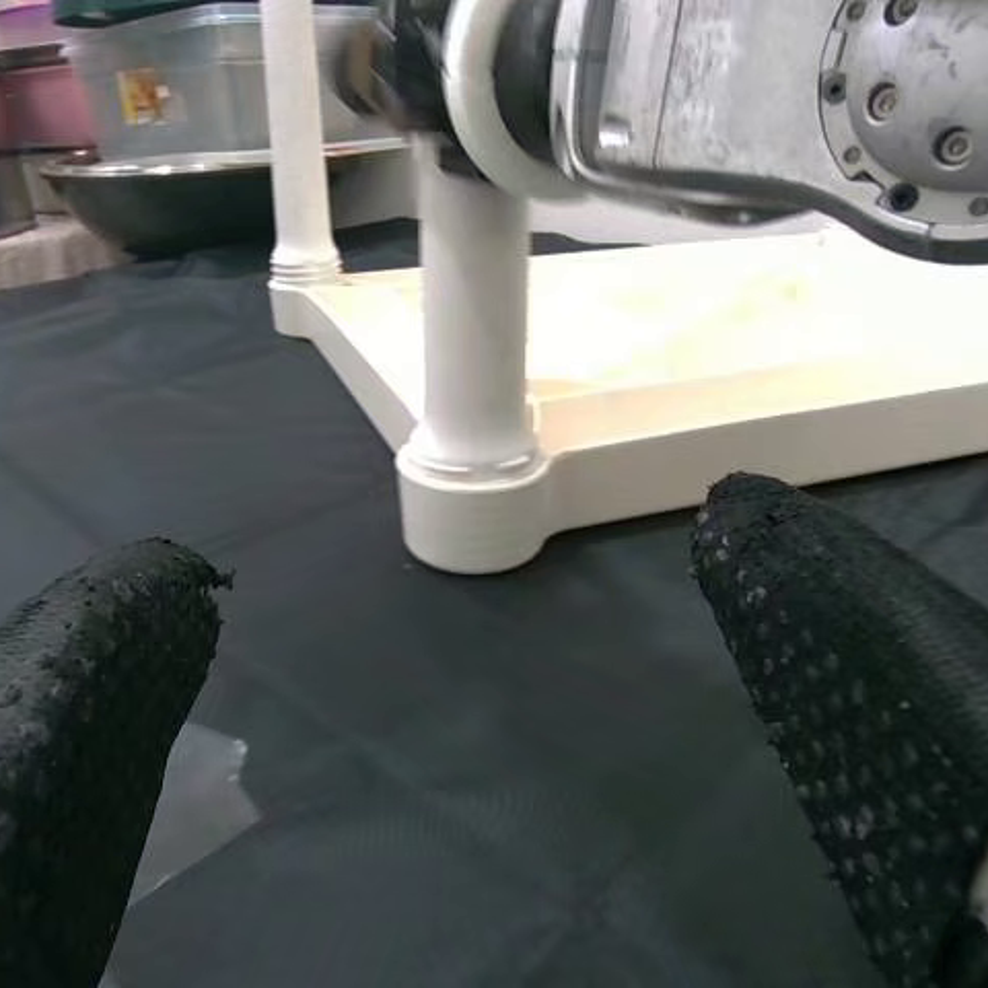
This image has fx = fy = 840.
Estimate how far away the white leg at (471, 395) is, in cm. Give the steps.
Real span ≈ 11.2 cm
Edge pixels: (471, 182), (471, 571)
Span in the image = 571 - 182 = 389 px
Distance from the camera = focal length * real span / span in the image = 840 * 11.2 / 389 = 24.2 cm
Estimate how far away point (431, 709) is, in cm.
21.0
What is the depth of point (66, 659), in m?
0.068
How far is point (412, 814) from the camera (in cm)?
18.0
